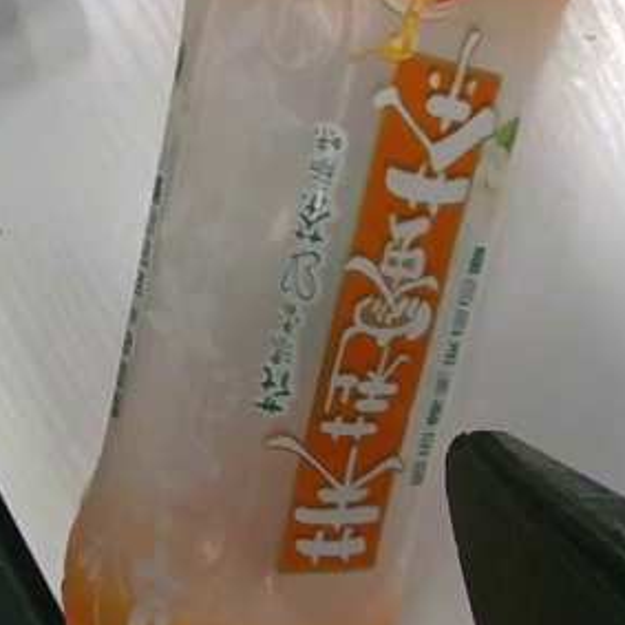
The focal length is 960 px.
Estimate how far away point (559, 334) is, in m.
0.19
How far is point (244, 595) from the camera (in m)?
0.15
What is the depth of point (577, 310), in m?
0.19
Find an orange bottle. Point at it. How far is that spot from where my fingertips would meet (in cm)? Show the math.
Where the fingertips would meet: pixel (184, 442), depth ≈ 14.9 cm
Orange bottle: pixel (332, 197), depth ≈ 14.1 cm
Forward = object depth − fingertip depth = 14.1 − 14.9 = -0.8 cm
Right of the fingertips ≈ 2.2 cm
Down from the fingertips ≈ -3.7 cm
Straight-line distance = √(forward² + right² + down²) = √((-0.8)² + 2.2² + (-3.7)²) = 4.4 cm
